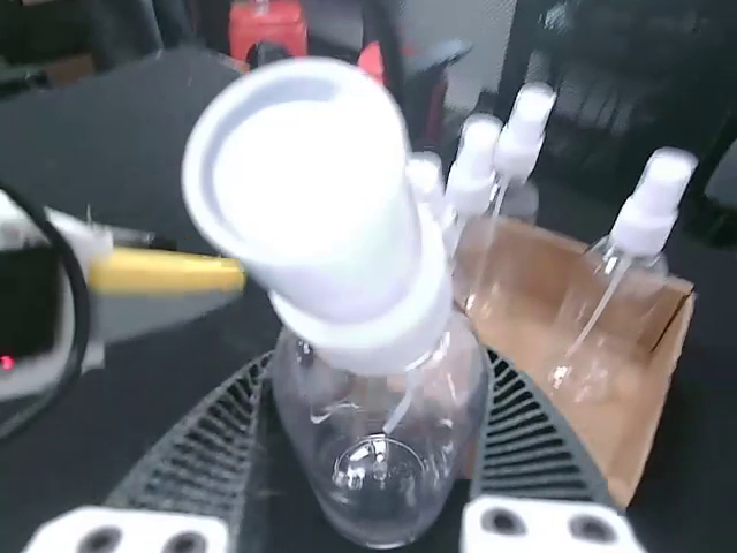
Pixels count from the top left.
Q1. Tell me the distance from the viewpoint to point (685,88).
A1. 527 millimetres

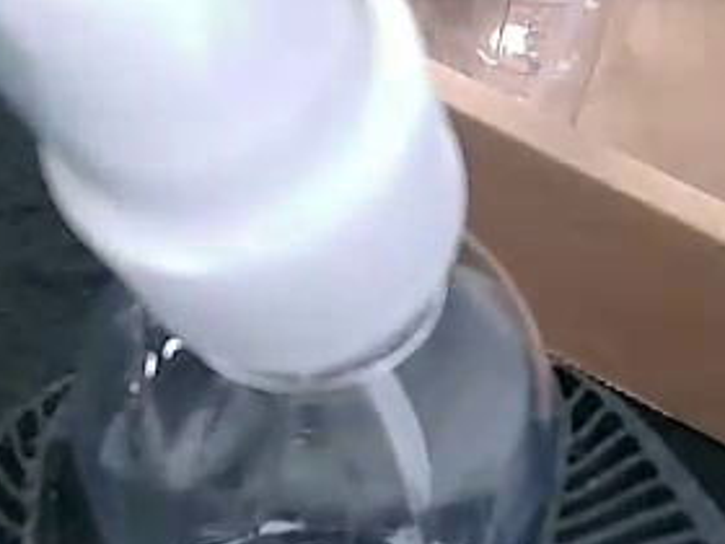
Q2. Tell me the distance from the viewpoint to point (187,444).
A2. 102 millimetres

